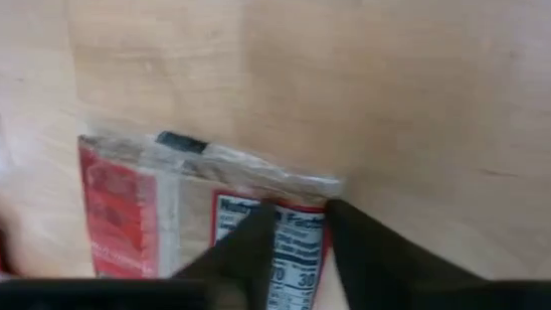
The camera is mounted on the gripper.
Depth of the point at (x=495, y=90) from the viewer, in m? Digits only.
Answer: 0.075
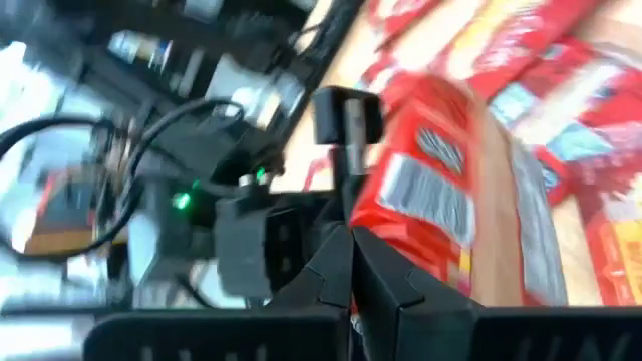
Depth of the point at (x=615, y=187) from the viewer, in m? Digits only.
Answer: 0.208
